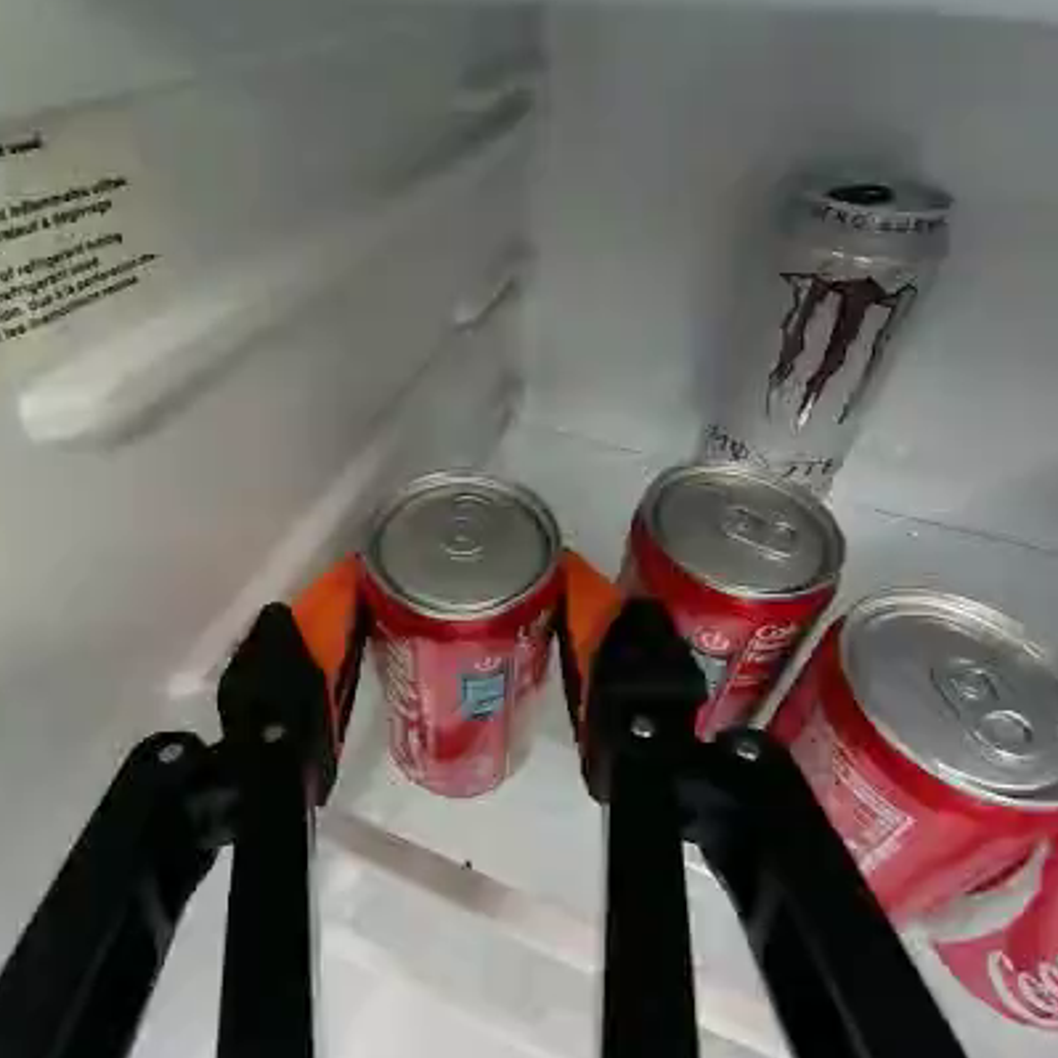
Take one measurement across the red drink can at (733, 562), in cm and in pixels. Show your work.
Real span ≈ 6.1 cm
Endpoints: (684, 465), (785, 664)
Apparent span = √((785 − 684)² + (664 − 465)²) = 223 px
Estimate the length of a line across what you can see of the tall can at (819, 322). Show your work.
Real span ≈ 6.2 cm
Endpoints: (745, 285), (890, 357)
Apparent span = √((890 − 745)² + (357 − 285)²) = 162 px
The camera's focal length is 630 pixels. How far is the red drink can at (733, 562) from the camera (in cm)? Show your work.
Depth = focal length × real span / apparent span = 630 × 6.1 / 223 = 17.2 cm
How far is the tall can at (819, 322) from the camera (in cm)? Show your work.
Depth = focal length × real span / apparent span = 630 × 6.2 / 162 = 24.1 cm
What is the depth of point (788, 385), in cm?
26.8
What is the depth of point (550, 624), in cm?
16.4
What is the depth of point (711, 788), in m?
0.117
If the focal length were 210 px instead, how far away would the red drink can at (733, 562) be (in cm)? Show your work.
Depth = focal length × real span / apparent span = 210 × 6.1 / 223 = 5.7 cm
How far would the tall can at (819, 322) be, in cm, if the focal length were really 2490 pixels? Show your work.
Depth = focal length × real span / apparent span = 2490 × 6.2 / 162 = 95.3 cm
